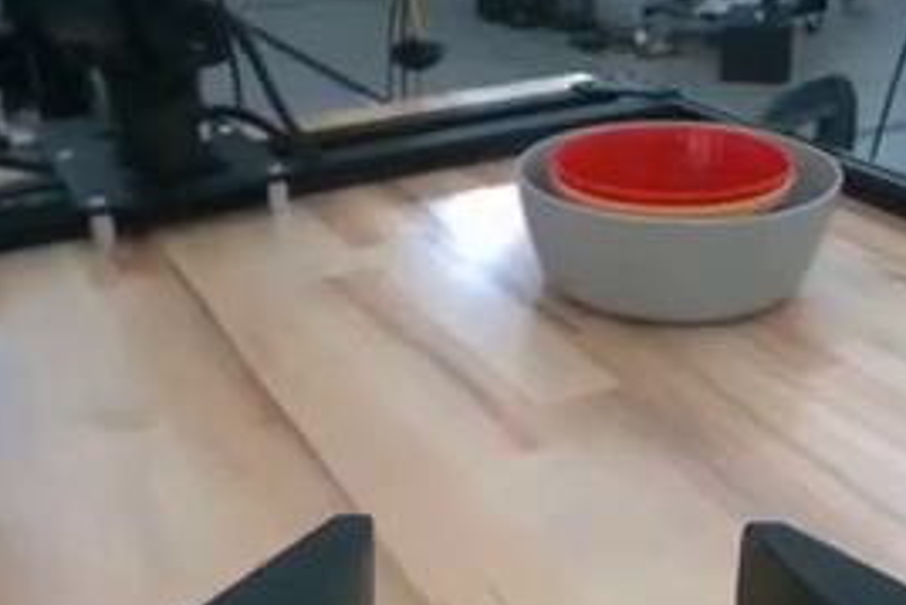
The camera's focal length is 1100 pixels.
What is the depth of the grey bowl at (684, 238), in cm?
51.5
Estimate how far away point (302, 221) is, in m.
0.659
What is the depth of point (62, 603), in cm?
35.8
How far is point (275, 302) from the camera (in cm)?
56.2
